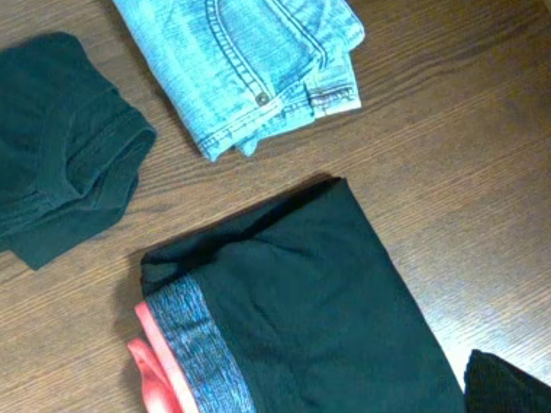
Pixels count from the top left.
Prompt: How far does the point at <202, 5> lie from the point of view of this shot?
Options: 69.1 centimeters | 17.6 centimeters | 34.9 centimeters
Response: 34.9 centimeters

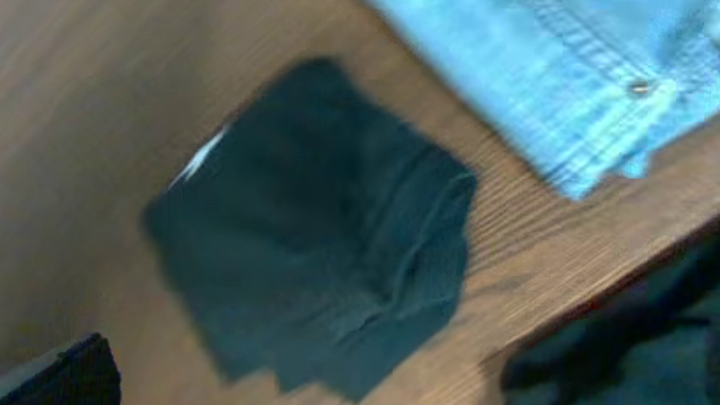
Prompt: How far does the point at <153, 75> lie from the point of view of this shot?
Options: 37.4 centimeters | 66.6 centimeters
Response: 37.4 centimeters

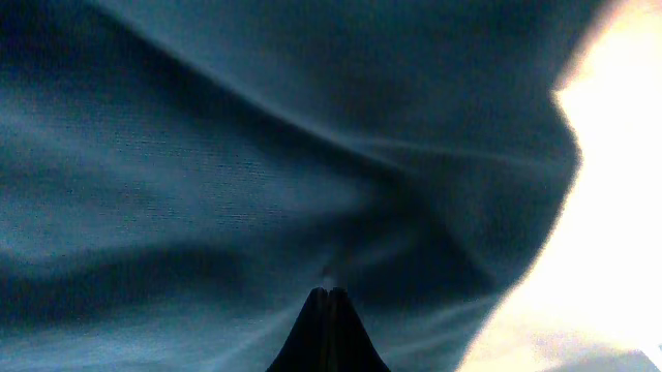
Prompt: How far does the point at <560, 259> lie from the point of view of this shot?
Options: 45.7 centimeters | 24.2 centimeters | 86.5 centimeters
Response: 24.2 centimeters

